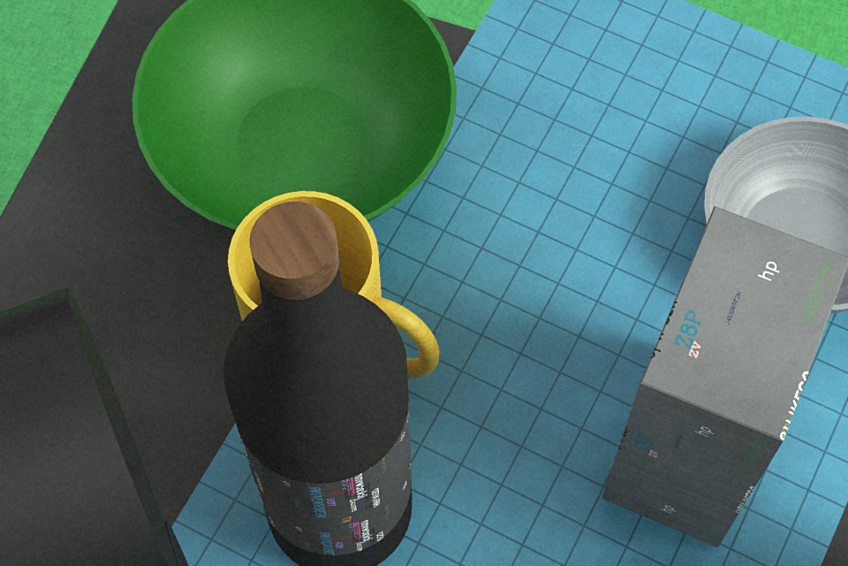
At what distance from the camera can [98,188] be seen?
878mm

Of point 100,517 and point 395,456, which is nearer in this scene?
point 100,517

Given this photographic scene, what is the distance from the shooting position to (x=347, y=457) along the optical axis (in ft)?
2.035

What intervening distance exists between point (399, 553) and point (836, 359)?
0.858 feet

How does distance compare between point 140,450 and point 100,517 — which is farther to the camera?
point 140,450

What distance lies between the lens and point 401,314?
0.738 meters

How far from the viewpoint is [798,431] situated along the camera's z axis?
81.1 centimetres

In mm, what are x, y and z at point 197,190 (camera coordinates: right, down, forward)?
(-126, -51, 846)

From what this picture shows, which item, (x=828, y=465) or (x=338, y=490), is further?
(x=828, y=465)

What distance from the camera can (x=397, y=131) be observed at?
88.0 centimetres

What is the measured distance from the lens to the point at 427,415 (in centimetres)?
81.6

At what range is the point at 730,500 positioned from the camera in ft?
2.363

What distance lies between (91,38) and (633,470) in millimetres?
1188

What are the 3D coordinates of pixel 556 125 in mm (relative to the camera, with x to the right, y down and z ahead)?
(78, -93, 895)

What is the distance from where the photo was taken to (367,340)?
1.949 feet

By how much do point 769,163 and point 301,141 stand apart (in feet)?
0.886

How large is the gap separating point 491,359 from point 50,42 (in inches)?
42.76

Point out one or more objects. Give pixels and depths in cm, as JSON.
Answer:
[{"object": "bottle", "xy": [321, 399], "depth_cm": 59.0}, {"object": "bowl", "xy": [293, 103], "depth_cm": 89.8}]
